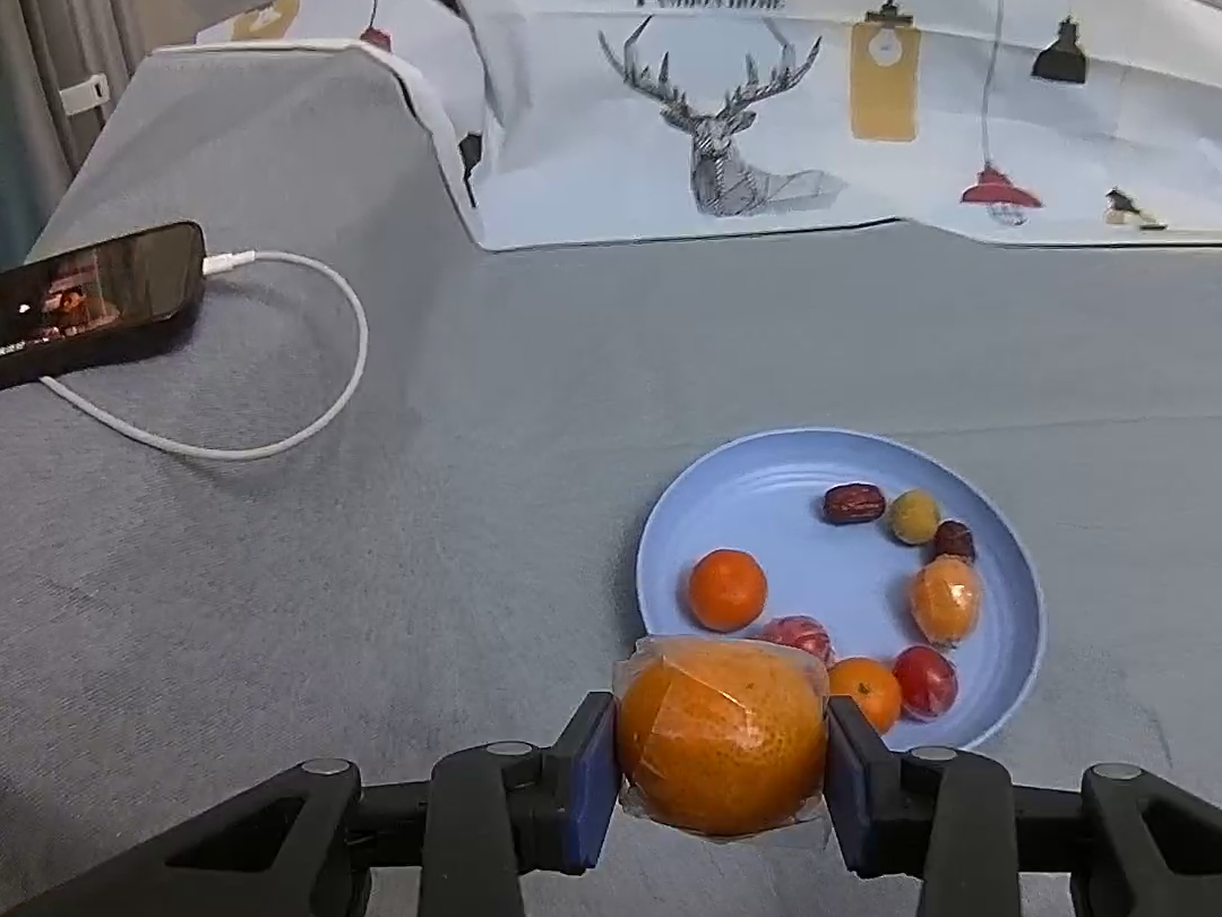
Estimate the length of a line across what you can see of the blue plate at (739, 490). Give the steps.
Real span ≈ 20.1 cm
Edge pixels: (666, 488), (1043, 663)
Span in the image = √((1043 - 666)² + (663 - 488)²) = 416 px
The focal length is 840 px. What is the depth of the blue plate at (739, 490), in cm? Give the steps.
Depth = focal length · real span / span in the image = 840 · 20.1 / 416 = 40.6 cm
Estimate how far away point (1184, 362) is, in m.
0.569
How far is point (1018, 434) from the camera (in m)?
0.503
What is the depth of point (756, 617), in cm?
39.3
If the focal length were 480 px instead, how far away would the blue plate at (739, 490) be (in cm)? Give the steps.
Depth = focal length · real span / span in the image = 480 · 20.1 / 416 = 23.2 cm
